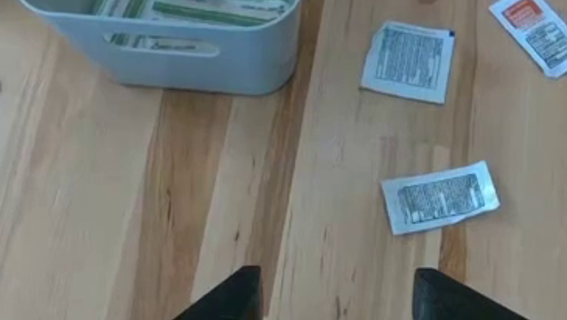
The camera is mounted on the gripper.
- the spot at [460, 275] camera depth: 26.7 centimetres
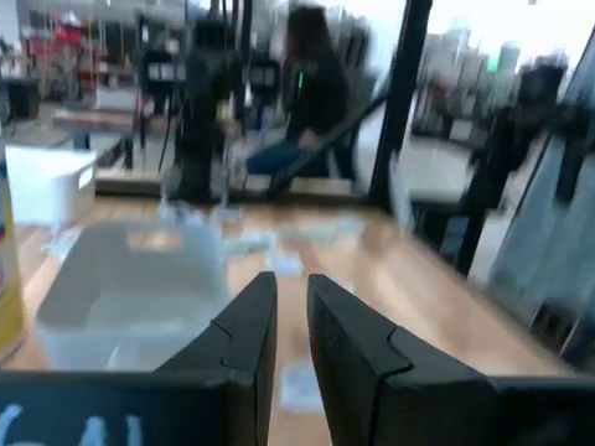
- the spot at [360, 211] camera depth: 84.5 centimetres
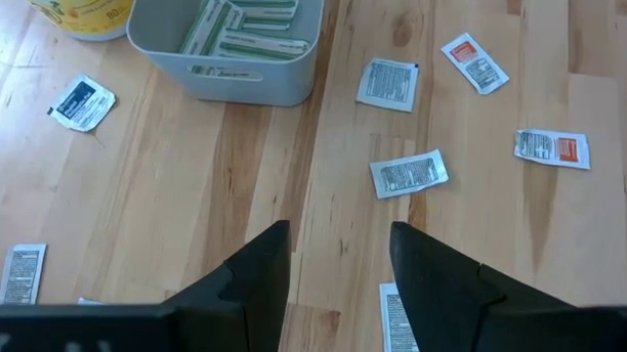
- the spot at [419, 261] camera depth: 8.3 centimetres
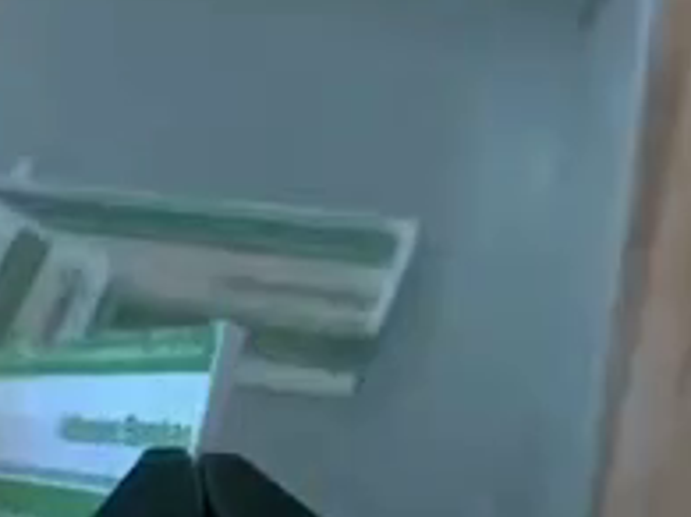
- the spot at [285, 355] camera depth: 20.4 centimetres
